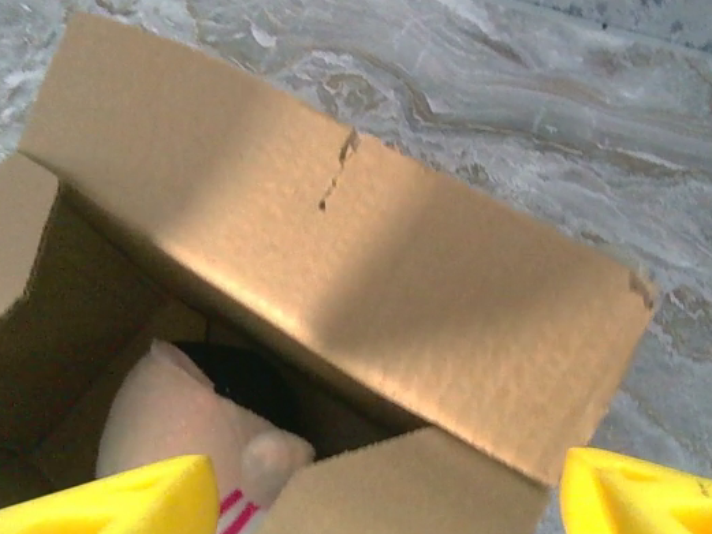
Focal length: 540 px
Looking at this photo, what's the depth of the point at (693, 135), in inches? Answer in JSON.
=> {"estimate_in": 15.1}
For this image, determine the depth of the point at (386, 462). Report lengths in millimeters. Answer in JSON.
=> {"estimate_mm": 151}
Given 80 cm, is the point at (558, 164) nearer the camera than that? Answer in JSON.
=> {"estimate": true}
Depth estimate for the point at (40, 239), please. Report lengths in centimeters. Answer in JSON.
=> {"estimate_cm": 18.6}
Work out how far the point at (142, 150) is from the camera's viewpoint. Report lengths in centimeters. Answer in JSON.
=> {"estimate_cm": 19.4}
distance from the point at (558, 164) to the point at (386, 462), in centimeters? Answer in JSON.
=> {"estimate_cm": 30.0}
